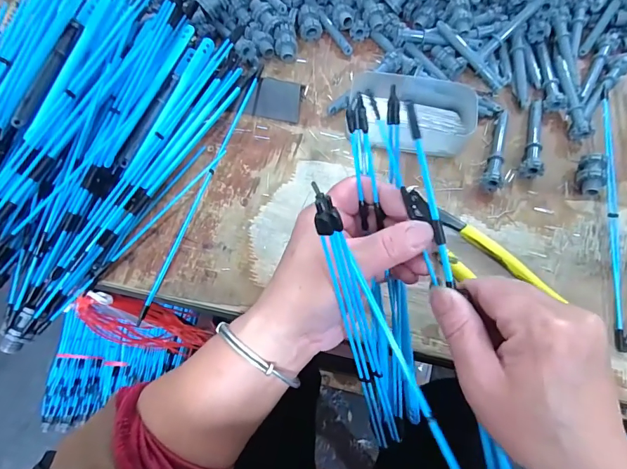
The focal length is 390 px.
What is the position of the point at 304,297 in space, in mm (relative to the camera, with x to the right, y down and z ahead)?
(-5, 35, 218)

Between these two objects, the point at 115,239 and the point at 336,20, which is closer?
the point at 115,239

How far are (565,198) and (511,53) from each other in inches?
6.77

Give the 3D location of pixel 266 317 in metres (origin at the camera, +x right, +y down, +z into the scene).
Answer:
(-0.027, 0.048, 0.227)

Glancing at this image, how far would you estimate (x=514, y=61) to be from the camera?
0.421 meters

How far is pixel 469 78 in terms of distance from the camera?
429mm

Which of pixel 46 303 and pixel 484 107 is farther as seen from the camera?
pixel 484 107

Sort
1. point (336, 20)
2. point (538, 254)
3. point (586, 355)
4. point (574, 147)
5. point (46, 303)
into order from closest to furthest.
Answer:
point (586, 355) < point (46, 303) < point (538, 254) < point (574, 147) < point (336, 20)

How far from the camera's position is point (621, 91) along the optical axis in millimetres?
424

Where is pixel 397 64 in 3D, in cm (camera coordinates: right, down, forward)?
(8.9, -18.0, 41.5)

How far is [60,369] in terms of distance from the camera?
978 mm

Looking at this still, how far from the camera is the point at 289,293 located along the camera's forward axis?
222mm

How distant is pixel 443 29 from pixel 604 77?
18.0 cm

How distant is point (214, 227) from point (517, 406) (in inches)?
10.53

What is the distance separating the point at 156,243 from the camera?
35.1cm

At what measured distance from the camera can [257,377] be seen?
233 mm

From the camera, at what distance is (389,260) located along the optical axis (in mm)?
218

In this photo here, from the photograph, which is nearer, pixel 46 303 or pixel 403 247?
pixel 403 247

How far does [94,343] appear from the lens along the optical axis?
99.7cm

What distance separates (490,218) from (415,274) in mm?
162

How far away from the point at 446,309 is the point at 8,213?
304 mm

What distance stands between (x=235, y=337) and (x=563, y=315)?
6.76 inches

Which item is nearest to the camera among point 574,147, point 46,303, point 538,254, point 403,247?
point 403,247
